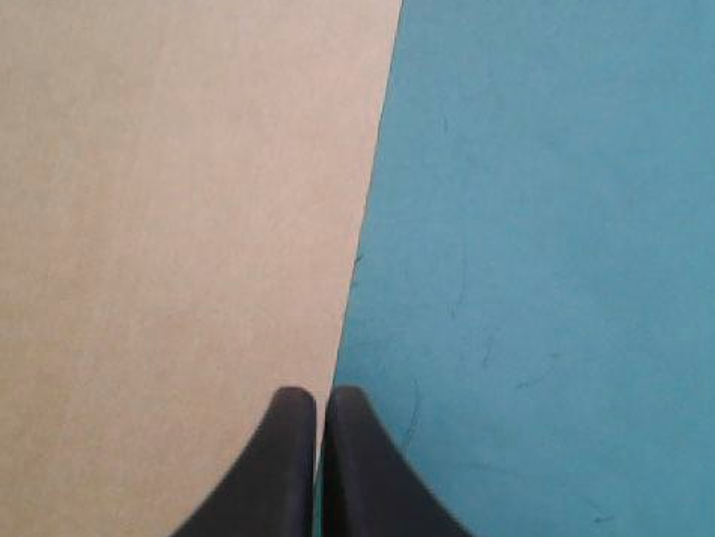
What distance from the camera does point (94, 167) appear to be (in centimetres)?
31.1

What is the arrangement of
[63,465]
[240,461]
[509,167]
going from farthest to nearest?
[509,167]
[63,465]
[240,461]

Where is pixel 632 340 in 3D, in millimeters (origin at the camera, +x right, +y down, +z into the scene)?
(110, 29, 308)

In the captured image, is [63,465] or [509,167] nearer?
[63,465]

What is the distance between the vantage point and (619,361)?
30.6cm

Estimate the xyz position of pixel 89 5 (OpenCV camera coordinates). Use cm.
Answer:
(-11.9, -11.8, 32.4)

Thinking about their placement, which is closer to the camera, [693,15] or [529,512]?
[529,512]

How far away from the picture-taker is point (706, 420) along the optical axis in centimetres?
30.4

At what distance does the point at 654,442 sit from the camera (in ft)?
0.989

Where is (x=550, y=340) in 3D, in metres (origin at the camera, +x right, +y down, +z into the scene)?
(0.077, 0.029, 0.306)

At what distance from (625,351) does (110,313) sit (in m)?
0.208

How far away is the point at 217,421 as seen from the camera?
29.4 centimetres

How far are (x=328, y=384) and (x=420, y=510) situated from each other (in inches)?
8.52

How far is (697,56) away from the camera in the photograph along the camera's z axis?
330 millimetres

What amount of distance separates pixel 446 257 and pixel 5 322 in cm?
18.3

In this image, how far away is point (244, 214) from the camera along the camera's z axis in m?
0.310

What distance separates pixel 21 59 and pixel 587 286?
0.261 meters

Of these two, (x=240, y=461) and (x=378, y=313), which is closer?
(x=240, y=461)

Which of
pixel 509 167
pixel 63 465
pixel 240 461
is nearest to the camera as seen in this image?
pixel 240 461

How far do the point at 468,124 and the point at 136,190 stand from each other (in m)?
0.145

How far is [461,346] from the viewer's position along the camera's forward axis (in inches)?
11.99

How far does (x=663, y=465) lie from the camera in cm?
30.0

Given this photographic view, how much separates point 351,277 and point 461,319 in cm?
4.8
